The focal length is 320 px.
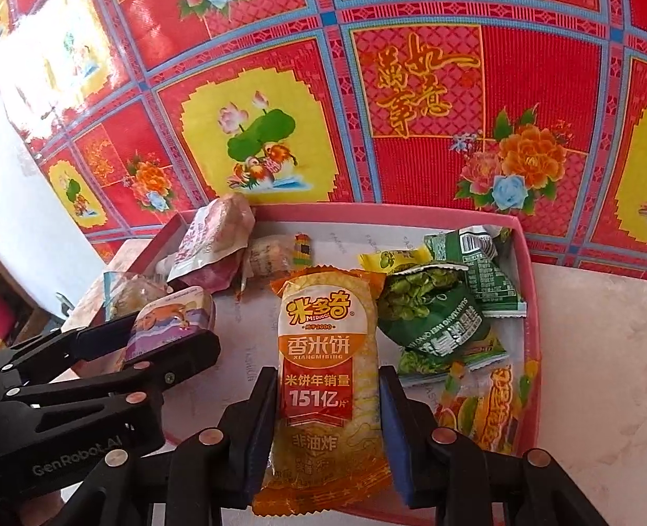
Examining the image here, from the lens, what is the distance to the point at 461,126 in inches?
5.97

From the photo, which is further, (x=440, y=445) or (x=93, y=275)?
(x=93, y=275)

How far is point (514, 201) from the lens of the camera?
6.65 inches

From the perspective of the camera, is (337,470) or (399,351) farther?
(399,351)

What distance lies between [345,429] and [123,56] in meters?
0.271

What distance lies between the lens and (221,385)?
0.561 ft

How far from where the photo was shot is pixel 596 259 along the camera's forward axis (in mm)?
166

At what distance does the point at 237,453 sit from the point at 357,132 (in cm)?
17.0

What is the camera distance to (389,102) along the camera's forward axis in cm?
15.7

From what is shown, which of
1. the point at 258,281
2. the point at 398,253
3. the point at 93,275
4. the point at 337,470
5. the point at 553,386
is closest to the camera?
the point at 337,470

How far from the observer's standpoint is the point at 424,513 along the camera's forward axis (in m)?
0.094

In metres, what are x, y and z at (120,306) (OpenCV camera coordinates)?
(-0.147, 0.028, 0.199)

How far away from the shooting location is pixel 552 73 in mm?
108

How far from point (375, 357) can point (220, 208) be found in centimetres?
16.6

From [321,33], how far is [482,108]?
3.61 inches

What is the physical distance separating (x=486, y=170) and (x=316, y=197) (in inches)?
4.56

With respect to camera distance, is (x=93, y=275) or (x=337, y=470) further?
(x=93, y=275)

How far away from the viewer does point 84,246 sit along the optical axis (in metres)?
0.434

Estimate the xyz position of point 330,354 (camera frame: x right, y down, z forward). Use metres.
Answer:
(0.002, 0.032, 0.110)

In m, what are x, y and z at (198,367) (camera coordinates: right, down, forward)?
(-0.057, 0.047, 0.134)

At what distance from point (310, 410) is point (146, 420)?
0.179 feet

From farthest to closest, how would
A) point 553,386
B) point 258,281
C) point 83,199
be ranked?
point 83,199 → point 258,281 → point 553,386

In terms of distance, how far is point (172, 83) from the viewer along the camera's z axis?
182 millimetres
